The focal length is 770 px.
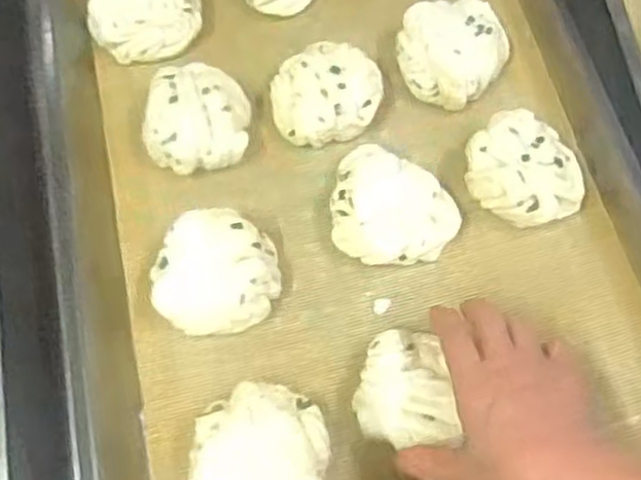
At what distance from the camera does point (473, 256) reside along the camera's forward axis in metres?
0.551

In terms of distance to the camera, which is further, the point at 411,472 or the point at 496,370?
the point at 411,472

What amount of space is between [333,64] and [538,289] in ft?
0.752

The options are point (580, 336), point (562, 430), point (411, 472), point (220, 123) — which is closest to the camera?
point (562, 430)

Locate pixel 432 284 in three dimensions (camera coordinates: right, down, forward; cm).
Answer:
(8.2, 3.2, 55.0)

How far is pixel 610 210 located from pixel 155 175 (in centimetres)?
34.7

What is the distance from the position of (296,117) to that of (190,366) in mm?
197

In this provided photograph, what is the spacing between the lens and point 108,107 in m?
0.635

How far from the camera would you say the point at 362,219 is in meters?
0.537

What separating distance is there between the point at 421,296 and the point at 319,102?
16.4 cm

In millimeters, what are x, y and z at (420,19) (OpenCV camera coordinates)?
(79, -173, 587)

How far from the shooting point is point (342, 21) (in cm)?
65.0

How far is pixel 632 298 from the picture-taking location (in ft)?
1.688

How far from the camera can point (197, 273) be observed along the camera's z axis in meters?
0.535

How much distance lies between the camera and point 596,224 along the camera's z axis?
0.534 m

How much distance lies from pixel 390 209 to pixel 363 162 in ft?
0.142

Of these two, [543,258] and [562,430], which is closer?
[562,430]

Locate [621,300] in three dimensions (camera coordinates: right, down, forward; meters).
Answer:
(0.210, 0.042, 0.517)

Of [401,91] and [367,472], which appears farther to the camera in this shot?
[401,91]

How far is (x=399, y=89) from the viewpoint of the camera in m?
0.615

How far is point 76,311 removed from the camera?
54.3 centimetres

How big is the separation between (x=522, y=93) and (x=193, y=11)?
27.6cm

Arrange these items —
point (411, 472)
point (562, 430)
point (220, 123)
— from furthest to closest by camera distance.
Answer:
point (220, 123) → point (411, 472) → point (562, 430)
